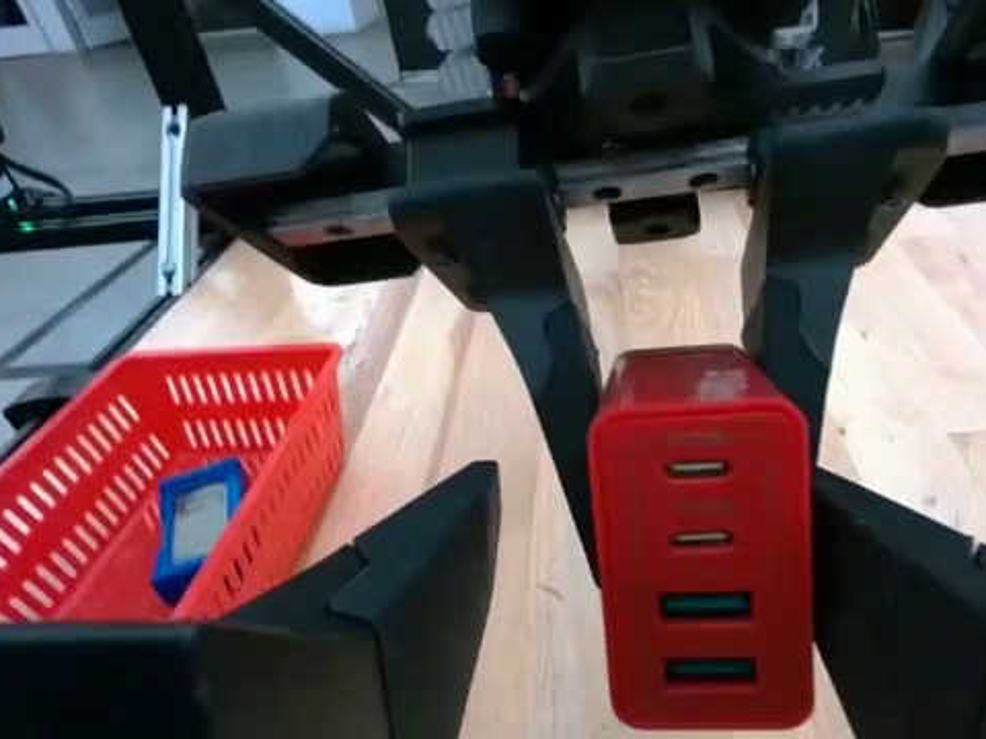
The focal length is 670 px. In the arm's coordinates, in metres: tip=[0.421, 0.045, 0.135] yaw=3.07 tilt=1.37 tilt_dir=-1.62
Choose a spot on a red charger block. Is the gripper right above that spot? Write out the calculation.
Red charger block: at (703, 538)
Where the gripper would land: (636, 486)
Offset right in the image ≈ 0.009 m
Offset up in the image ≈ -0.021 m
Image right, in the arm's axes = (cos(yaw), sin(yaw)) = (cos(3.07), sin(3.07)) = (-0.997, 0.072)
Image up, in the arm's axes = (-sin(yaw), cos(yaw)) = (-0.072, -0.997)
Move = offset right × image right + offset up × image up = 0.009 × (-0.997, 0.072) + (-0.021) × (-0.072, -0.997) = (-0.007, 0.022) m
Target = tip + move = (0.421, 0.045) + (-0.007, 0.022) = (0.414, 0.067) m
Distance to move = √((-0.007)² + 0.022²) = 0.023 m
Lined up (within 0.02 m)? 0.023 ≥ 0.02, so no
